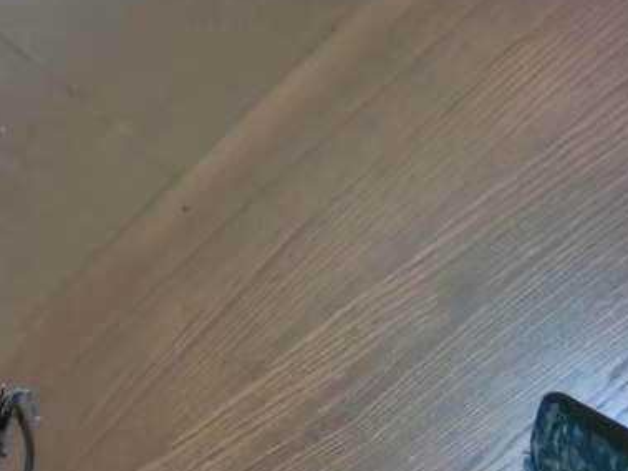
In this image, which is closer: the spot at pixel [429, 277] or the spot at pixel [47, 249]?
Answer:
the spot at pixel [429, 277]
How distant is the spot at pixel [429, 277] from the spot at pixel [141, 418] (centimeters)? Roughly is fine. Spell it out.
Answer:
thirty-five centimetres
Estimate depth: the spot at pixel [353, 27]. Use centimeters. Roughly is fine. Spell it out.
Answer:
seventy centimetres
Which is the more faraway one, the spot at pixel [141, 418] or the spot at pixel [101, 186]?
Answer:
the spot at pixel [101, 186]
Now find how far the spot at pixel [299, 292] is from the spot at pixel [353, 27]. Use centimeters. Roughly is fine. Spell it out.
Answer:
thirty-eight centimetres
